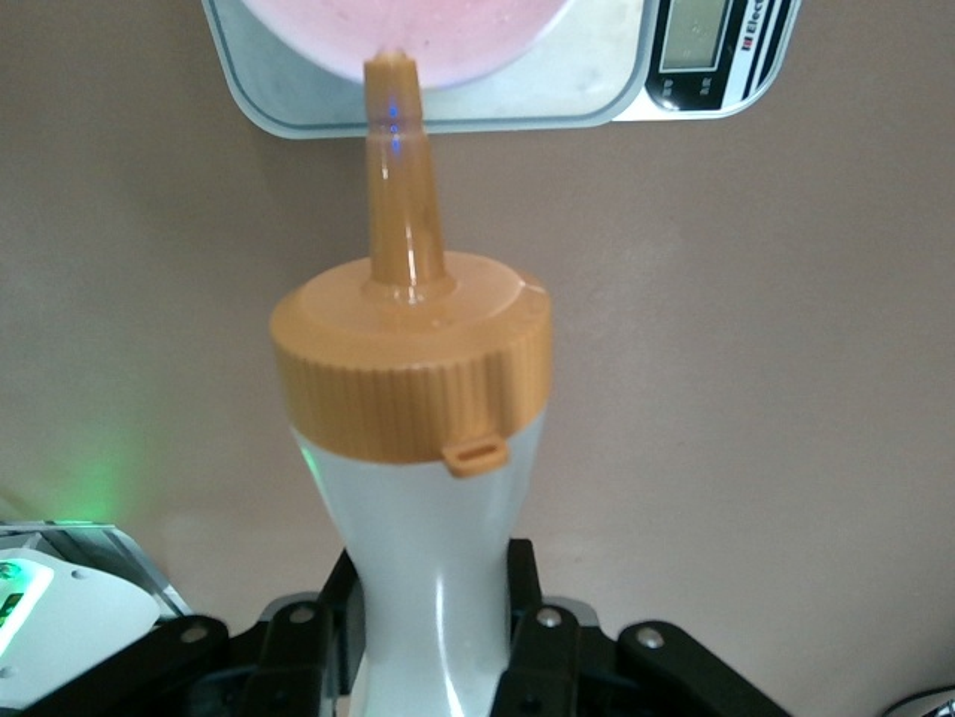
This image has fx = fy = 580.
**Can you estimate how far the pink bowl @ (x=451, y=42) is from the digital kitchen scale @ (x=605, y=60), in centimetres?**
10.1 cm.

